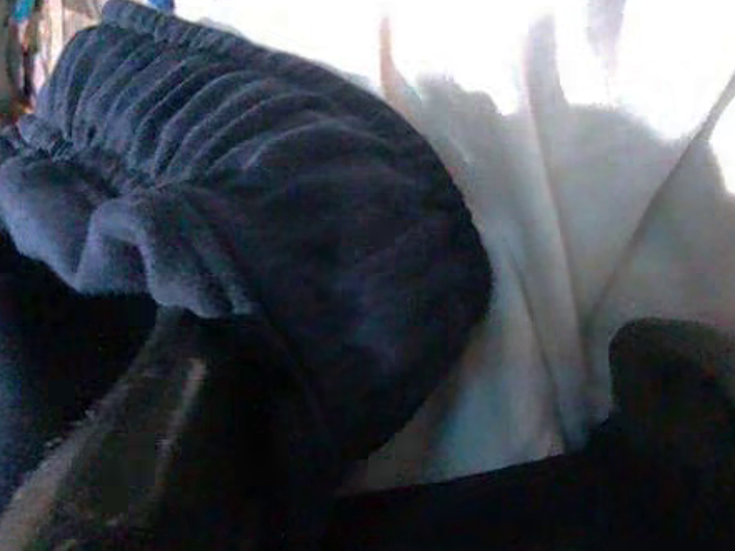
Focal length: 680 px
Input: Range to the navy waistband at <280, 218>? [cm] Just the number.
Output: 8.4
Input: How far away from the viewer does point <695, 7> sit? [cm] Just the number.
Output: 8.4
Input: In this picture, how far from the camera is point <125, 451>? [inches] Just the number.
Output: 2.4
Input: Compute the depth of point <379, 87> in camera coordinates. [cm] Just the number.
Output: 10.9
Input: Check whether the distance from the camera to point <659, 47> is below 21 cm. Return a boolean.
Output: True
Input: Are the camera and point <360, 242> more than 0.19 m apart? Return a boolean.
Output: False
